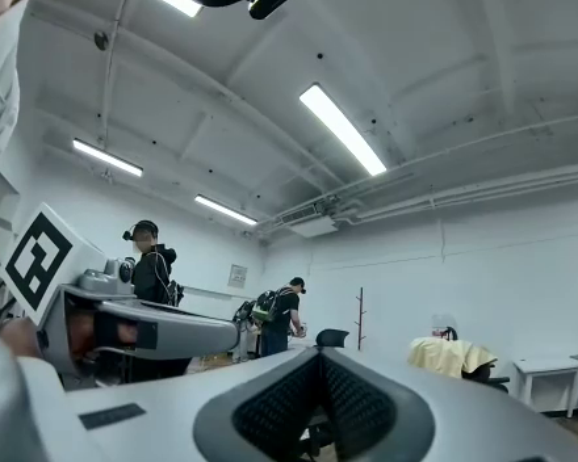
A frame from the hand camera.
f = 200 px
depth of the point at [210, 168] relative to the point at [455, 129], how much more
Use a full sentence.
Subtracting the depth of the point at [455, 129] from that of the point at [210, 168] gives 1.44 m.
depth of the point at [197, 183] relative to the point at [443, 289], how much more
Use a full sentence.
Subtracting the depth of the point at [443, 289] from that of the point at [197, 183] gives 1.42 m.
depth of the point at [389, 299] relative to the point at [423, 114], how much more
Use a full sentence.
Subtracting the depth of the point at [423, 114] from that of the point at [389, 299] gives 0.50 m.
How far does the point at [241, 82] lie from the point of view of this shot? Use a full sentence.
From where the picture was taken, the point at [241, 82] is about 2.09 m away.
